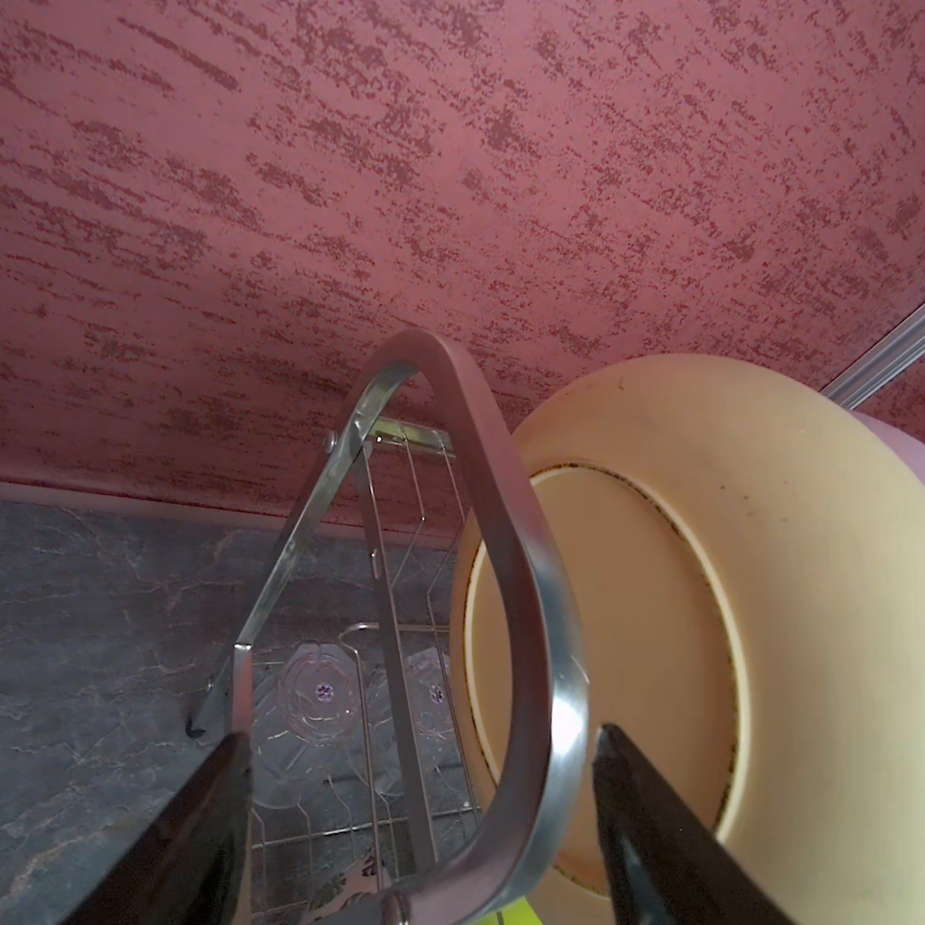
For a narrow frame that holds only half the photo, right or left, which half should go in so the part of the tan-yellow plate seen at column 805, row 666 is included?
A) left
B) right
B
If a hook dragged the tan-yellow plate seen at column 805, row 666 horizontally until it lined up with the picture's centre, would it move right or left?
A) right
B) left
B
